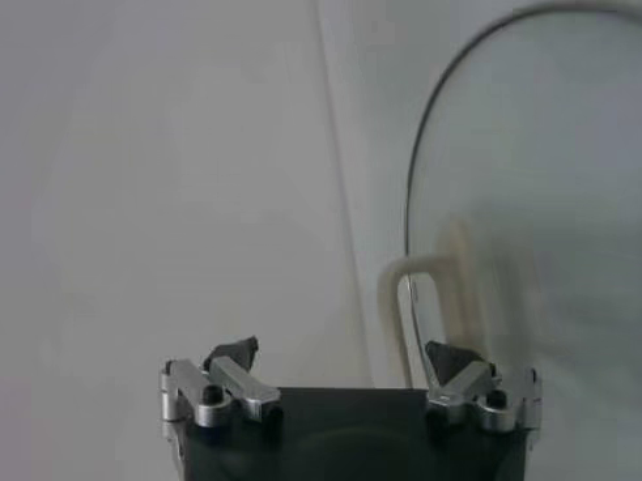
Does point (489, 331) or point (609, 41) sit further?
point (489, 331)

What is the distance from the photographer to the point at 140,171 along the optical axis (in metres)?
0.550

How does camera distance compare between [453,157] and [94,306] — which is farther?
[94,306]

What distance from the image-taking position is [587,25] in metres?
0.160

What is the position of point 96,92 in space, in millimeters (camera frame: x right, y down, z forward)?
(-283, -187, 542)

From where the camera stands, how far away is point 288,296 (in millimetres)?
573

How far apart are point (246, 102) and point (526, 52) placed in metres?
0.428

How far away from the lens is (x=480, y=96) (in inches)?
9.17

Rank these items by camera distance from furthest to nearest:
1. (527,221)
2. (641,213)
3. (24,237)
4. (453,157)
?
(24,237), (453,157), (527,221), (641,213)

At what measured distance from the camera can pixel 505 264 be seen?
0.777 feet

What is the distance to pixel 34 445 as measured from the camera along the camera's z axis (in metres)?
0.537

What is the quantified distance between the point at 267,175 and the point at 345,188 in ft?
0.344

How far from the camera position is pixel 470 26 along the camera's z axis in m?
0.230

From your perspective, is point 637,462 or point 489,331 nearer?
point 637,462

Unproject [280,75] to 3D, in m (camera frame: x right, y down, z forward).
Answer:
(-0.053, -0.218, 0.568)

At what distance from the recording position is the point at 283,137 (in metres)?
0.570

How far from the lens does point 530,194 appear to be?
208mm

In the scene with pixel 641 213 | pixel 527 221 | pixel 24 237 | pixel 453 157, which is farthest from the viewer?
pixel 24 237

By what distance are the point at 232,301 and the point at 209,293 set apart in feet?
0.100

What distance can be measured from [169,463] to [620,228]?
58.3cm

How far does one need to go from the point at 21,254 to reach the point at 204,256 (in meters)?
0.222

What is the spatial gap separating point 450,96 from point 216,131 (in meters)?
0.370

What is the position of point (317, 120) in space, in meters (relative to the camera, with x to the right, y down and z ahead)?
(-0.005, -0.159, 0.572)
